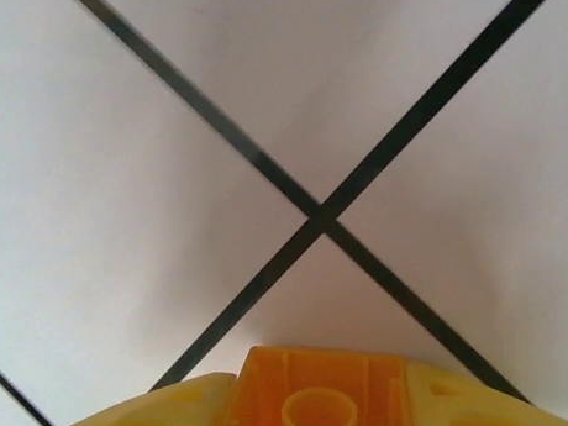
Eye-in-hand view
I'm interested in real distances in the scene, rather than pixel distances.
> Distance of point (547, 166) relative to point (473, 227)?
1.6 cm
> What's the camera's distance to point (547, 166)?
7.9 cm
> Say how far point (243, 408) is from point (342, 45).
6.5 cm
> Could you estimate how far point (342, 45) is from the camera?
8.5 cm
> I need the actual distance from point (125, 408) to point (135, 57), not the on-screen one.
6.5 cm
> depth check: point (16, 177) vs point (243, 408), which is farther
Point (16, 177)
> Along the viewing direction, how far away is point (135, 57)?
9.8 cm
